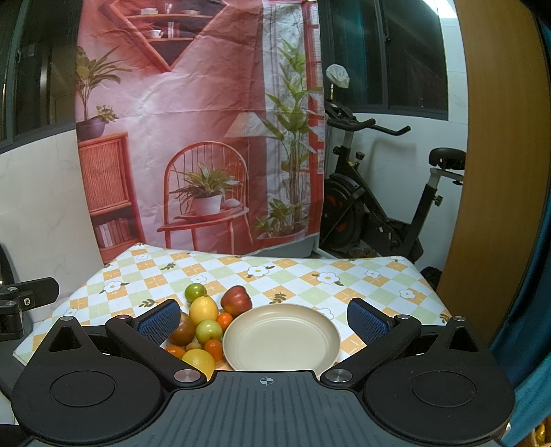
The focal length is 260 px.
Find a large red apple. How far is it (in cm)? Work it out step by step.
Position in the image: (236, 301)
Endpoints: (229, 288), (242, 313)
Size in pixels = sqrt((242 - 229)^2 + (313 - 288)^2) = 28 px
Real size: about 5.5 cm
Distance from the camera = focal length * real size / size in pixels = 260 * 5.5 / 28 = 51.1 cm
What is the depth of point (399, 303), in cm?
49.9
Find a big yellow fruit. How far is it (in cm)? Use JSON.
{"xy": [203, 309], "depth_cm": 44.3}
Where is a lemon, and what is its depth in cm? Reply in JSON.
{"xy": [199, 359], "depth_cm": 34.1}
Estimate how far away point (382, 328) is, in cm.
9.3
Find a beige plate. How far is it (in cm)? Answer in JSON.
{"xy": [274, 337], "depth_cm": 43.4}
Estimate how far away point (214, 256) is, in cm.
75.2
